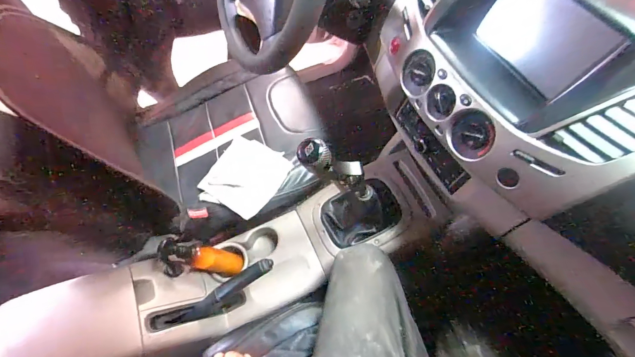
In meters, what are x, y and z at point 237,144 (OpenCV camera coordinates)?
(-0.202, -0.087, 0.822)

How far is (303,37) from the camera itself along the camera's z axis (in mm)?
488

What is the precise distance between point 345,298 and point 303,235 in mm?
235

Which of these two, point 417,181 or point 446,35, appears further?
point 417,181

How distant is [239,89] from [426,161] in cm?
58.5

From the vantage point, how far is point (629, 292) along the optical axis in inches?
14.39

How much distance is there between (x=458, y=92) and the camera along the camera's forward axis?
429 mm

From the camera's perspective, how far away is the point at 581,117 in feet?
1.140

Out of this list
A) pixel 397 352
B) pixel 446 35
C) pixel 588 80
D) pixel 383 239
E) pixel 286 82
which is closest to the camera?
pixel 588 80

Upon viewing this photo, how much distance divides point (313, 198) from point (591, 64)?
0.572 m

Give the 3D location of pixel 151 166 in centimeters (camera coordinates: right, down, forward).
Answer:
(-52.0, -3.8, 100.9)

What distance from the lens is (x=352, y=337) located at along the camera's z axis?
1.730 ft

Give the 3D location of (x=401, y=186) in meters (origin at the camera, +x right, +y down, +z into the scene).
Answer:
(0.196, 0.020, 0.751)

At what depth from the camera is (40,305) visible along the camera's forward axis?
606mm

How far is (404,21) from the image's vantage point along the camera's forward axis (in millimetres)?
497

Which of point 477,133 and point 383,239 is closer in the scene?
point 477,133

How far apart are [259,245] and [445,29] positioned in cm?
59.2

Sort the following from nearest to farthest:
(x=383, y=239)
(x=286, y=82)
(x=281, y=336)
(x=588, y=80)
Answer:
(x=588, y=80) → (x=281, y=336) → (x=383, y=239) → (x=286, y=82)

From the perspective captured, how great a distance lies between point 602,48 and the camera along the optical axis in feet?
1.108

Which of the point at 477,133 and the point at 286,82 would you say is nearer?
the point at 477,133

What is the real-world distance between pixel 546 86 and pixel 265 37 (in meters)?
0.431

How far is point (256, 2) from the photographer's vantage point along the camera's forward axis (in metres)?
0.560

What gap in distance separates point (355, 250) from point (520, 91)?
37.4 cm
